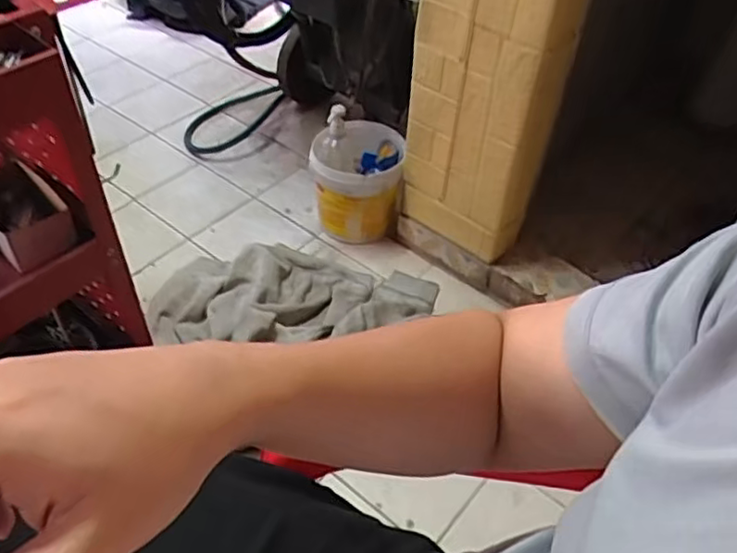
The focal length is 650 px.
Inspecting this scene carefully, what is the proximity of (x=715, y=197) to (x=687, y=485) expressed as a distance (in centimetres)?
137.8

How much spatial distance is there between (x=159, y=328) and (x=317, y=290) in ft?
0.975

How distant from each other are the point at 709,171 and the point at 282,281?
3.195 ft

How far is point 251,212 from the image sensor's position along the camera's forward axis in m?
1.398

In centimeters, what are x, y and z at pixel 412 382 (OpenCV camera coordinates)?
(2.2, 5.3, 32.6)

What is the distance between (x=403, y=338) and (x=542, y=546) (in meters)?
0.136

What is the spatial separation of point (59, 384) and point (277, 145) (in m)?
1.388

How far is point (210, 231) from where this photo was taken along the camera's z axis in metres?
1.351

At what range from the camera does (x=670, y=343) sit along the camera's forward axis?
0.265m

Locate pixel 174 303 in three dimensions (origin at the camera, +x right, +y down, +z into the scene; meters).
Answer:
(-0.360, 0.050, 1.186)

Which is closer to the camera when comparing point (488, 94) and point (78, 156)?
point (78, 156)

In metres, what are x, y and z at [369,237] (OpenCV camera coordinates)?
(0.002, -0.083, 1.380)

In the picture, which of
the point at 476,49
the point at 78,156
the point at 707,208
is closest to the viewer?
the point at 78,156

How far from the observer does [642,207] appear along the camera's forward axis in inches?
53.99

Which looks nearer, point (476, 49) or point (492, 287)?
point (476, 49)

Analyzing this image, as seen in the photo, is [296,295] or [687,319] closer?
[687,319]

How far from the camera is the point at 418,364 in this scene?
33.6 centimetres

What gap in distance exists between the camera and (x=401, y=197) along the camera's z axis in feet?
4.229

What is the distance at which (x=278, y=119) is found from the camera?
1623 millimetres

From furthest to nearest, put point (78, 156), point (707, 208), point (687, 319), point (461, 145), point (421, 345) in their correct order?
point (707, 208)
point (461, 145)
point (78, 156)
point (421, 345)
point (687, 319)

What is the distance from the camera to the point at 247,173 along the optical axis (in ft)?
4.836

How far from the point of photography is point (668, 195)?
4.594 ft

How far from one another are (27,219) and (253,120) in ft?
2.935
